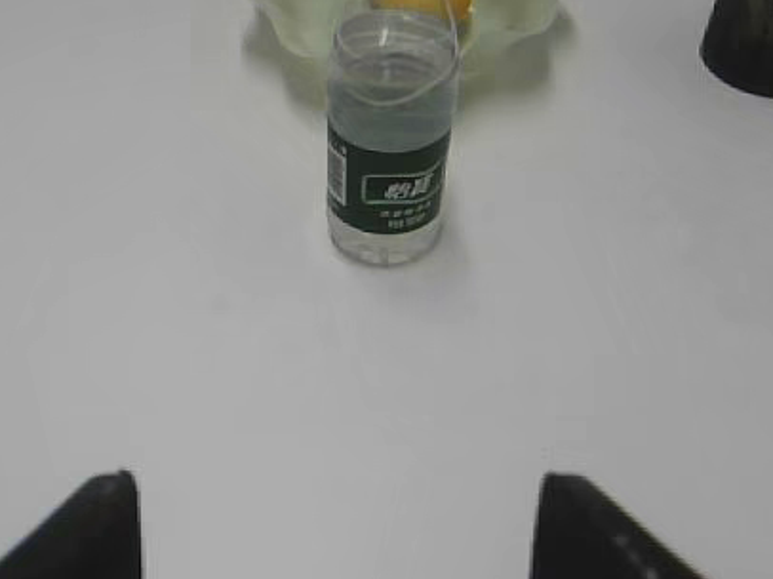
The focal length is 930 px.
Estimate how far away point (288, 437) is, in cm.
40.6
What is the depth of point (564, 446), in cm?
40.0
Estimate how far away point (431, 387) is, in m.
0.42
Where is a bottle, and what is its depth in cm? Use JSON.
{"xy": [395, 61], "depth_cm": 39.1}
